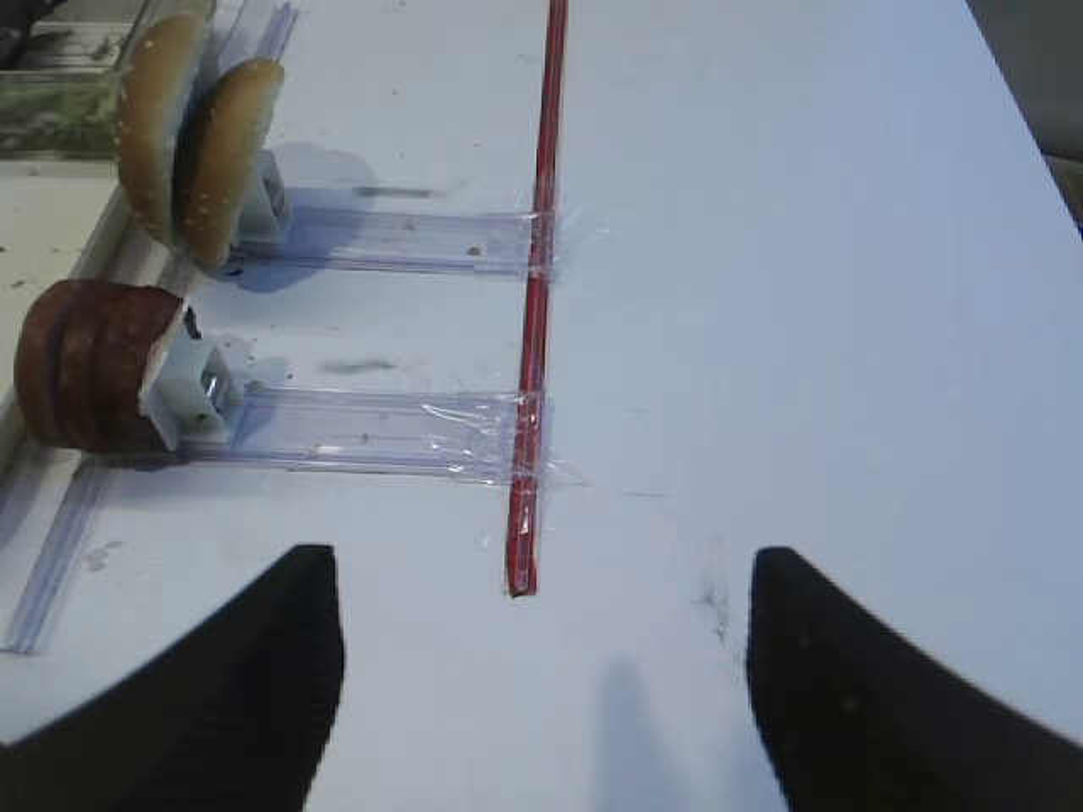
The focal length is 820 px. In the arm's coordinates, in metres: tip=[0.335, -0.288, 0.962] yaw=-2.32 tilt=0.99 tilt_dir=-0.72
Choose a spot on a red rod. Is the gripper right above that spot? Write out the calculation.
Red rod: at (520, 550)
Spot straight below the gripper: (568, 800)
Offset right in the image ≈ -0.016 m
Offset up in the image ≈ 0.083 m
Image right, in the arm's axes = (cos(yaw), sin(yaw)) = (cos(-2.32), sin(-2.32)) = (-0.681, -0.732)
Image up, in the arm's axes = (-sin(yaw), cos(yaw)) = (0.732, -0.681)
Move = offset right · image right + offset up · image up = -0.016 · (-0.681, -0.732) + 0.083 · (0.732, -0.681) = (0.072, -0.045) m
Target = tip + move = (0.335, -0.288) + (0.072, -0.045) = (0.407, -0.333) m
Length of the move = √(0.072² + (-0.045)²) = 0.085 m
Lined up (within 0.02 m)? 0.085 ≥ 0.02, so no
